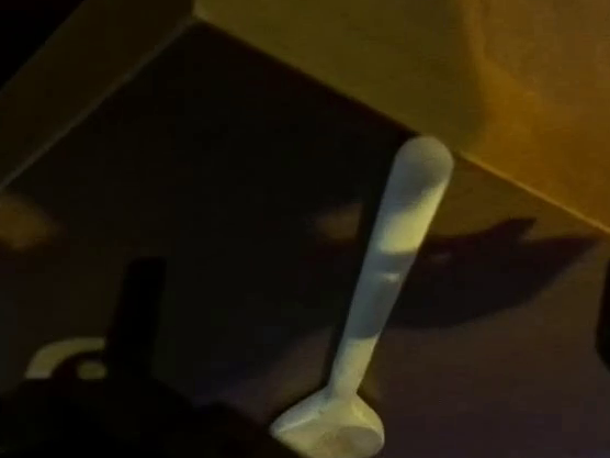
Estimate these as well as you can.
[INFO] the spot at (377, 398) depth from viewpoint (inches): 13.3
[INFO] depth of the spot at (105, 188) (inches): 7.0
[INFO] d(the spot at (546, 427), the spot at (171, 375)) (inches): 7.4
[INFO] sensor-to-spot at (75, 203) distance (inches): 7.3
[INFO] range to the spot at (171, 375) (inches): 12.1
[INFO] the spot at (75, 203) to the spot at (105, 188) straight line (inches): 0.4
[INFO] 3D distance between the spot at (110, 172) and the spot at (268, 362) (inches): 5.6
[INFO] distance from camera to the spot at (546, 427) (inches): 15.4
